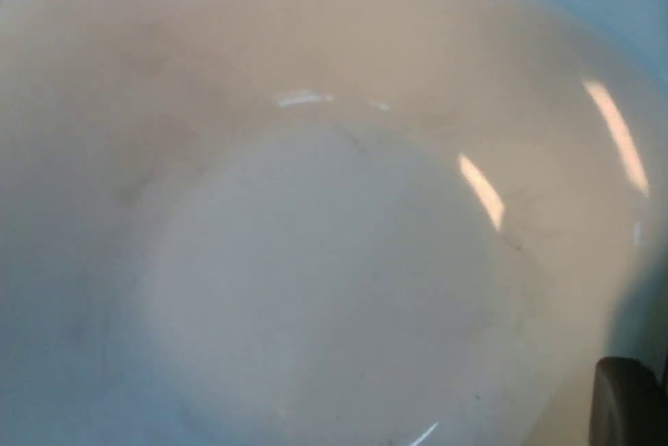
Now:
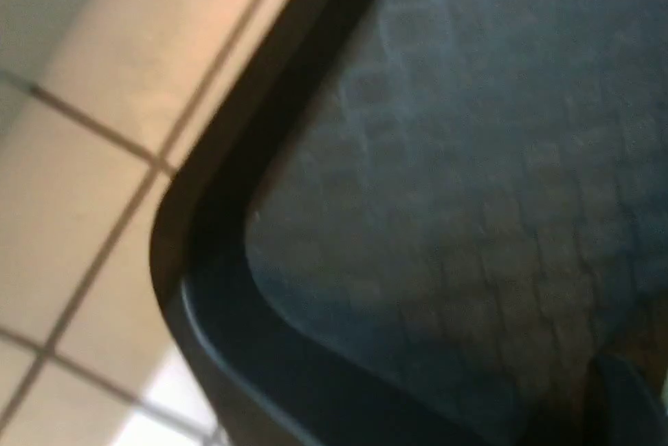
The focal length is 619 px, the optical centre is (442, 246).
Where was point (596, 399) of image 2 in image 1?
on the gripper
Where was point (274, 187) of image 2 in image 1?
out of view
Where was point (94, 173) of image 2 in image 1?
out of view
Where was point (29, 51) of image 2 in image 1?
out of view
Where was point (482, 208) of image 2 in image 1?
out of view
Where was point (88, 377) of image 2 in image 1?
out of view
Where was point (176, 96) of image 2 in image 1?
out of view
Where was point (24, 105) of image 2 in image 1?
out of view
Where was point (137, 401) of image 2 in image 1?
out of view
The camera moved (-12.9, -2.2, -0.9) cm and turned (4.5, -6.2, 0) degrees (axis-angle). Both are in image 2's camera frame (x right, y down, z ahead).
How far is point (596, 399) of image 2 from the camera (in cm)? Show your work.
In image 1: it moves with the camera, so can't triangulate
Depth by eye ≈ 10.4 cm
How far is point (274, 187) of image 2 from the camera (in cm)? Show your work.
In image 1: out of view, so can't triangulate
Depth by eye ≈ 12.1 cm
